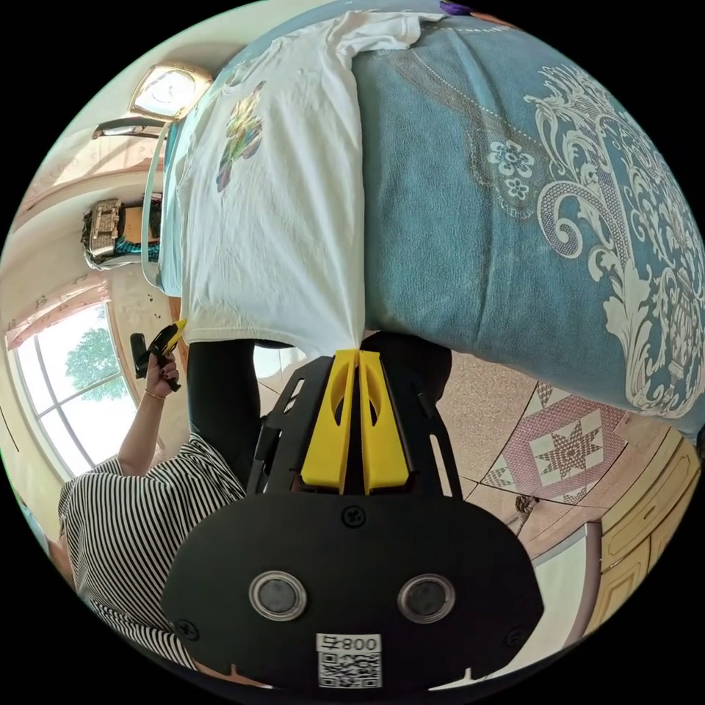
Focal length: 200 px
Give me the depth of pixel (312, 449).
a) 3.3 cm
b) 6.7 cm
b)

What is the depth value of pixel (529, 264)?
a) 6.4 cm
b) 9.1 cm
b)

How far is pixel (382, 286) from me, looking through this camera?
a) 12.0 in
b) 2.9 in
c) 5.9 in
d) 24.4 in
c)

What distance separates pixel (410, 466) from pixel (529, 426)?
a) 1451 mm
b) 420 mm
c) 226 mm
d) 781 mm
d)

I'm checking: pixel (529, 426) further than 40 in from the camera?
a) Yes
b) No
b)

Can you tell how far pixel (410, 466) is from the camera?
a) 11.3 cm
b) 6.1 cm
b)

